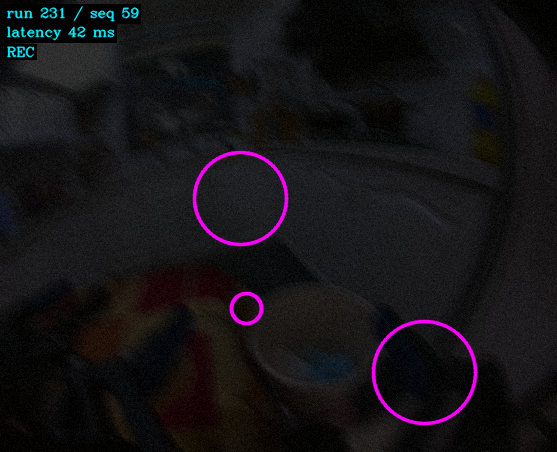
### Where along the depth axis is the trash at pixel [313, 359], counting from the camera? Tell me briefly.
47.2 cm from the camera.

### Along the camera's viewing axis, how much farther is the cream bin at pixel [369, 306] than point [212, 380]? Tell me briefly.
Around 19.0 cm, I think.

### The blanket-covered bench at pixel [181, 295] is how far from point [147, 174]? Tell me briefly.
~112.9 cm

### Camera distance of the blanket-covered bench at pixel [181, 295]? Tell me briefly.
39.6 cm.

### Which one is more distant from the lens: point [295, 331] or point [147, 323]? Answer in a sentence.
Point [295, 331], it's more distant.

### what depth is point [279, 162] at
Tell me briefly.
Estimated at 124.0 cm.

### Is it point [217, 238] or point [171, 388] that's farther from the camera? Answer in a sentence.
It would be point [217, 238].

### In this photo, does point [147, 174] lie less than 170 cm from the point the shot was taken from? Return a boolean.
true

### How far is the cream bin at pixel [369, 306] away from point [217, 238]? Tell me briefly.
About 128.4 cm.

